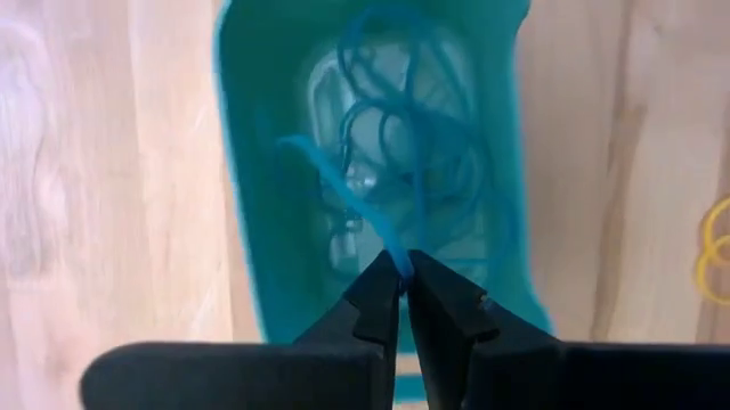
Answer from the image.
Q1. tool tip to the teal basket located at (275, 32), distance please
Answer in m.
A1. 0.103

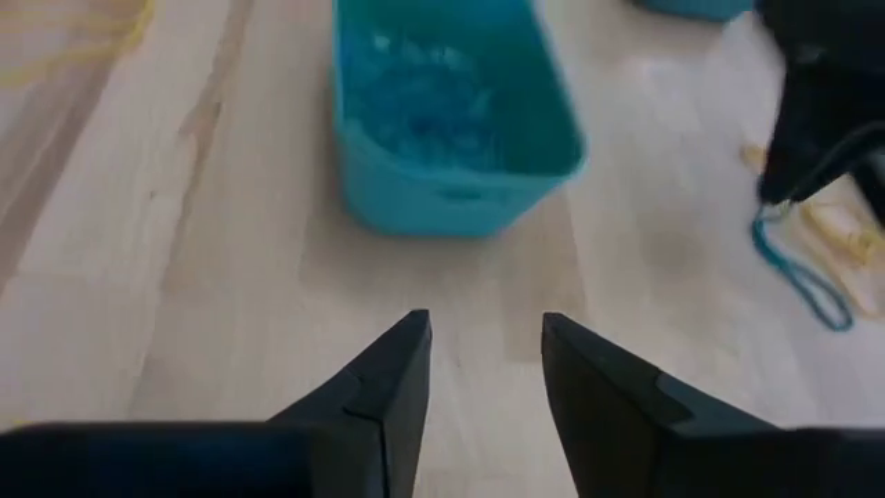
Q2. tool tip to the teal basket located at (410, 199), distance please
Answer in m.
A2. 0.082

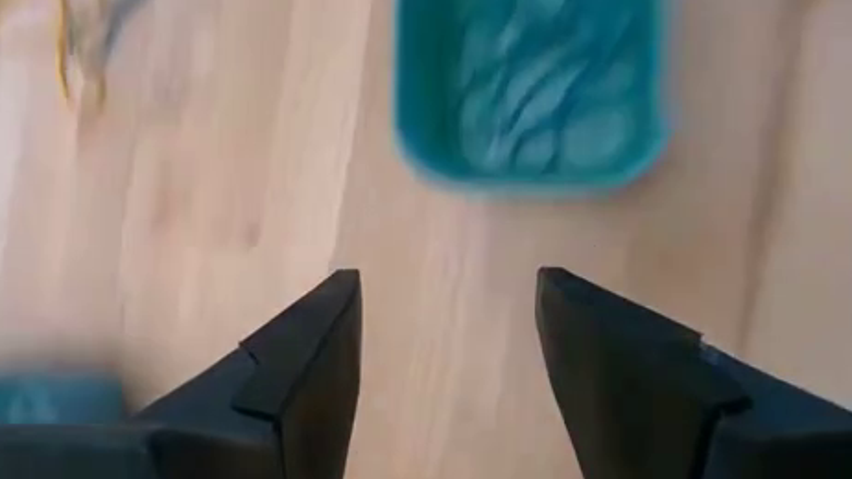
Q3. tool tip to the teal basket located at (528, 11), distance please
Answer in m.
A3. 0.212

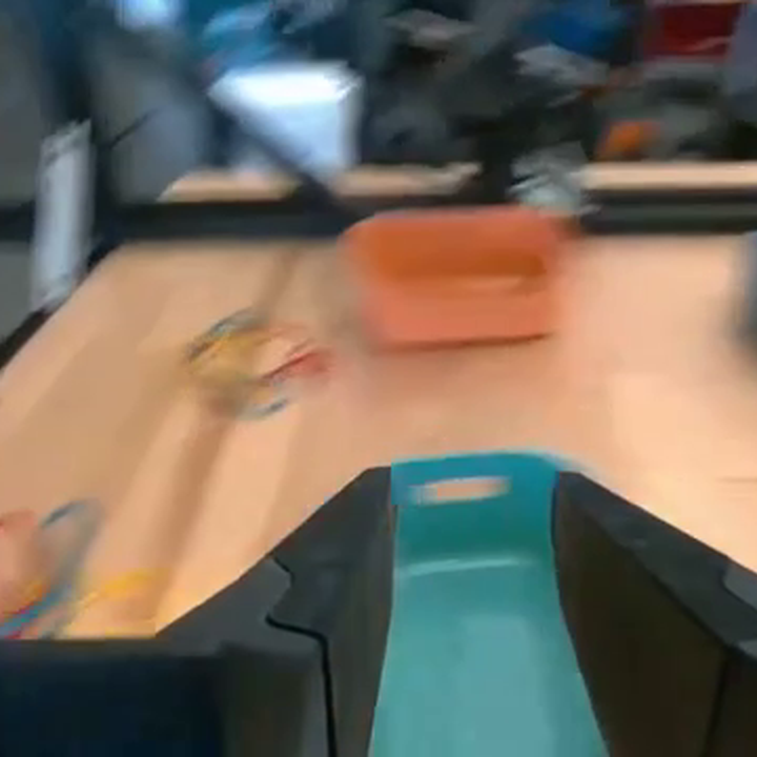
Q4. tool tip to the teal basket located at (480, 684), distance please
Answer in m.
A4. 0.194

